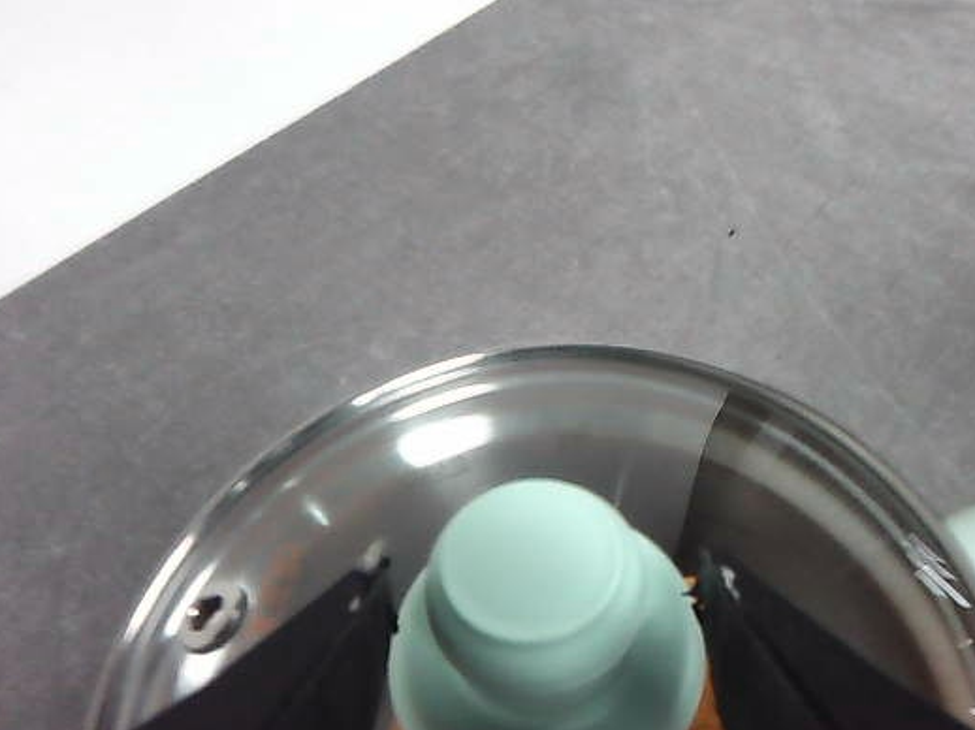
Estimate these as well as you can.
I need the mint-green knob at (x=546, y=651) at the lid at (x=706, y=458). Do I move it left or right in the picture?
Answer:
Right.
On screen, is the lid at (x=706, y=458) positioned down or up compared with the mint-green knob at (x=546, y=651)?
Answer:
Up.
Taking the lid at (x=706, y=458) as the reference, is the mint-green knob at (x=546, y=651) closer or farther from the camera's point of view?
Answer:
Closer.
